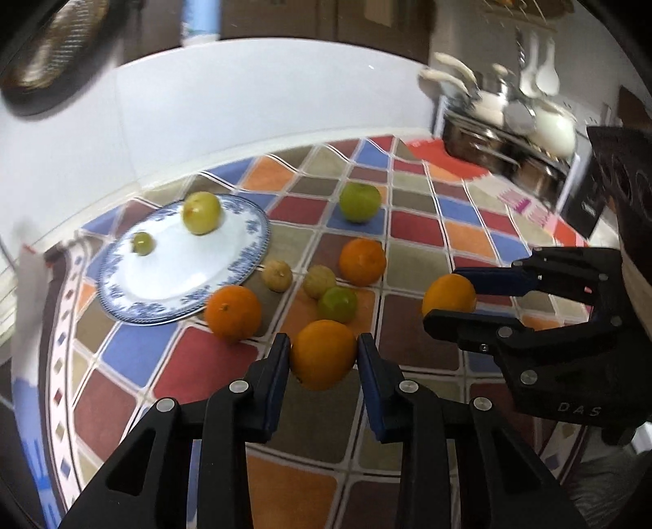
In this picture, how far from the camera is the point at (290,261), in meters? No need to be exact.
0.24 m.

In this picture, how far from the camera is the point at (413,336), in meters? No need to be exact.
0.18 m.

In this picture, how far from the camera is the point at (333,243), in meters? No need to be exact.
0.26 m.

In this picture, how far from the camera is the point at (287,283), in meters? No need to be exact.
0.21 m.

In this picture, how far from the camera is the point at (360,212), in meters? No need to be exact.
0.27 m.

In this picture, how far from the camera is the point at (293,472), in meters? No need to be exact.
0.11 m.

